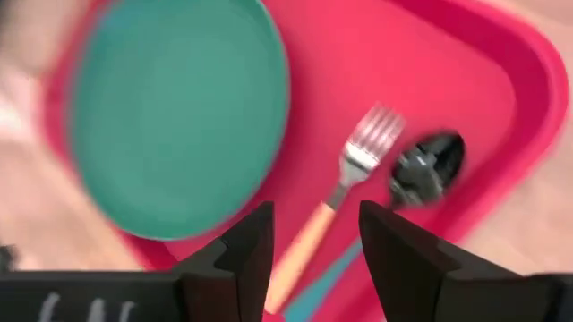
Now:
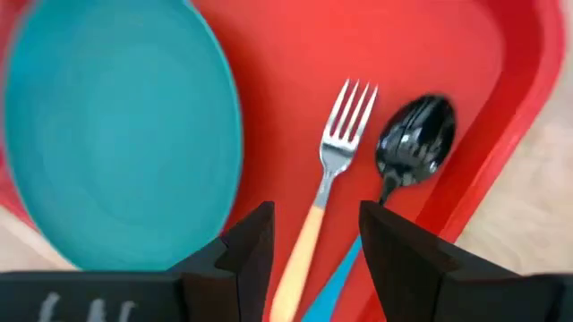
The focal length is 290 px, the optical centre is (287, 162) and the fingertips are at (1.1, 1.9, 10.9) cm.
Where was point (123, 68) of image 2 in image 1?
[190, 48]
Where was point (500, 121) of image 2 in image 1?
[501, 163]
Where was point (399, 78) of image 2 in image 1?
[422, 112]
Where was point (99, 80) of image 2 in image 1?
[167, 53]
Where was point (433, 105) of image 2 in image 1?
[448, 138]
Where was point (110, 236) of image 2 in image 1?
[141, 194]
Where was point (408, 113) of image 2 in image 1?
[426, 140]
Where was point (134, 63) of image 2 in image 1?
[201, 47]
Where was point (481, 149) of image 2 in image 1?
[481, 184]
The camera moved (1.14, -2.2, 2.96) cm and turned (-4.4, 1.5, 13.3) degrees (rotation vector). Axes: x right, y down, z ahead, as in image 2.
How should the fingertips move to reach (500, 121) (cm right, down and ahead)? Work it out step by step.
In image 1: (501, 163)
Lens distortion: small
Without the rotation = (501, 163) rotated by (4.4, -1.5, -13.3) degrees = (483, 93)
Disparity in y = 93 - 121 = -28 px
Pixels from centre = 93 - 162 = -69 px
Depth = (focal length * move down - pixels from centre * move ahead) / disparity = (290 * (-2.2) - (-69) * 2.96) / (-28) = (-638 - (-204.24)) / (-28) = -433.76 / (-28) = 15.5 cm
Right of the camera = (x - centre x) * depth / focal length = (500 - 287) * 15.5 / 290 = 11.4 cm
Down from the camera = (y - centre y) * depth / focal length = (121 - 162) * 15.5 / 290 = -2.2 cm
From the fingertips = (right, down, depth) - fingertips = (11.4, -2.2, 15.5) - (1.1, 1.9, 10.9) = (10.3, -4.1, 4.6) cm
Between the fingers? no
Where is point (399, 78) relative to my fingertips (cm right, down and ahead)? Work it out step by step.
In image 1: (422, 112)
Lens distortion: small
Without the rotation = (422, 112) rotated by (4.4, -1.5, -13.3) degrees = (398, 60)
Disparity in y = 60 - 78 = -18 px
Pixels from centre = 60 - 162 = -102 px
Depth = (focal length * move down - pixels from centre * move ahead) / disparity = (290 * (-2.2) - (-102) * 2.96) / (-18) = (-638 - (-301.92)) / (-18) = -336.08 / (-18) = 18.7 cm
Right of the camera = (x - centre x) * depth / focal length = (399 - 287) * 18.7 / 290 = 7.2 cm
Down from the camera = (y - centre y) * depth / focal length = (78 - 162) * 18.7 / 290 = -5.4 cm
From the fingertips = (right, down, depth) - fingertips = (7.2, -5.4, 18.7) - (1.1, 1.9, 10.9) = (6.1, -7.3, 7.8) cm
Between the fingers? no
